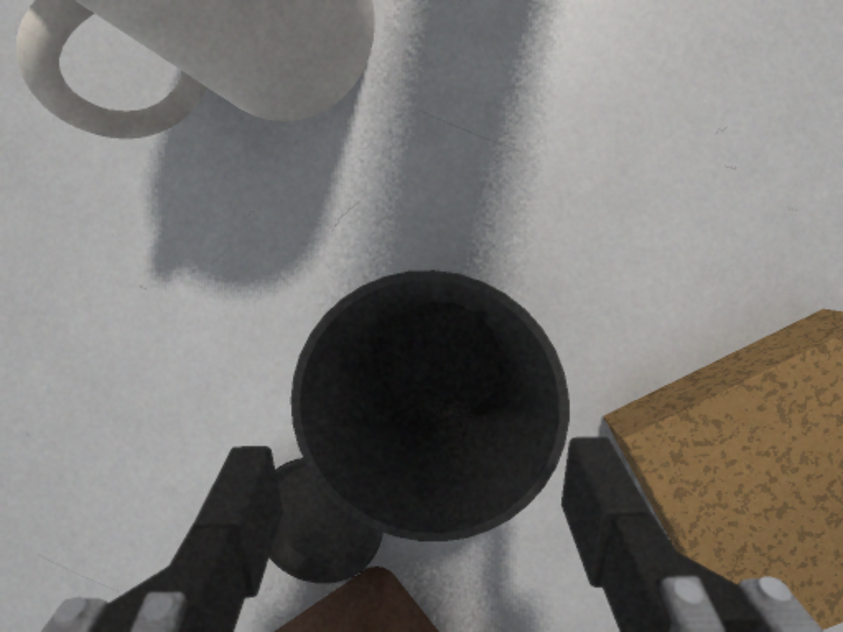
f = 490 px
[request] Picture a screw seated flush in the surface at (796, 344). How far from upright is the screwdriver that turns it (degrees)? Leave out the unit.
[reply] 90
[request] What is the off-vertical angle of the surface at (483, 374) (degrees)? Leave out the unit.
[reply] 90
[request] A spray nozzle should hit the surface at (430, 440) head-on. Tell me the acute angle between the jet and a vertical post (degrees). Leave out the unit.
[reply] 80
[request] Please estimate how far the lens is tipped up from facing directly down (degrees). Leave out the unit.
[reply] 9
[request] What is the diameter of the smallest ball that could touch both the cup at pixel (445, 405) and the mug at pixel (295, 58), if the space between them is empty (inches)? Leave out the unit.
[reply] 3.2
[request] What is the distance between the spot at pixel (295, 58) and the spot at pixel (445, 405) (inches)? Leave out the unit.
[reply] 6.0
